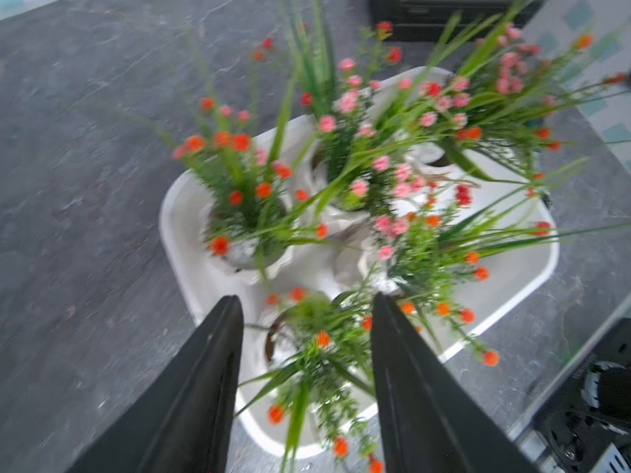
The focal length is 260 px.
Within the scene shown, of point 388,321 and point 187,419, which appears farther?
point 388,321

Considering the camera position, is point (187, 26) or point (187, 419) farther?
point (187, 26)

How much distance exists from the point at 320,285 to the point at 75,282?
26.4 centimetres

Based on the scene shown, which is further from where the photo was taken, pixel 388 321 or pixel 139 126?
pixel 139 126

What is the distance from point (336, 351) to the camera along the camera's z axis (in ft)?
0.642

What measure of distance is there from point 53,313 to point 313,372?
0.269 metres

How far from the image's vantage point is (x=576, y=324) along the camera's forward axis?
35.9cm

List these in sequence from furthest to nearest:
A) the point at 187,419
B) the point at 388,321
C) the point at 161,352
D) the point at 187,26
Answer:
the point at 187,26 > the point at 161,352 > the point at 388,321 > the point at 187,419

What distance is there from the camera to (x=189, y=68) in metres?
0.398

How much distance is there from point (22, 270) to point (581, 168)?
75.4 centimetres

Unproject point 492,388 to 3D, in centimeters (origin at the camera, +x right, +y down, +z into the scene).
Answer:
(19.9, 16.1, 31.7)

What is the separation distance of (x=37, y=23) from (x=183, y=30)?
185 millimetres

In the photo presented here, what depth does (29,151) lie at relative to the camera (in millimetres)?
302

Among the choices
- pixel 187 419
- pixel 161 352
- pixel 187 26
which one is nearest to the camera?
pixel 187 419

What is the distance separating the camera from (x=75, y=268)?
0.269 m

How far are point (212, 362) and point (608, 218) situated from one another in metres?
0.568

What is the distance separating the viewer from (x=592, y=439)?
31.9cm

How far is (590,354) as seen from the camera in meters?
0.351

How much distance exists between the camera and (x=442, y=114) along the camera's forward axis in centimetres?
22.0

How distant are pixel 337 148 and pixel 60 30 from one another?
0.437 m

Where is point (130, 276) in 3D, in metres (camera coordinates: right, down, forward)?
(-0.203, 0.040, 0.278)

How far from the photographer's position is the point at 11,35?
31.6 centimetres

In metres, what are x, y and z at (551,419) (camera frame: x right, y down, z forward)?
(0.261, 0.191, 0.315)
